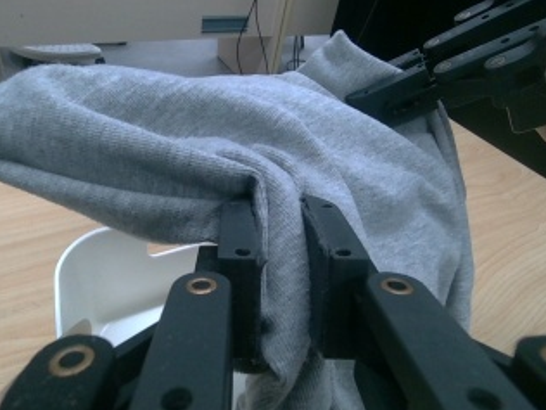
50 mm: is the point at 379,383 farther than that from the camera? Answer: Yes.
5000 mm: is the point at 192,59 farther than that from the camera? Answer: No.
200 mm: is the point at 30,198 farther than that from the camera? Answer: Yes.
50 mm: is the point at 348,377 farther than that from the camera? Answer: Yes.
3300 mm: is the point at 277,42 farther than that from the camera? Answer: No.
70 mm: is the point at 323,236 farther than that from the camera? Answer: Yes.
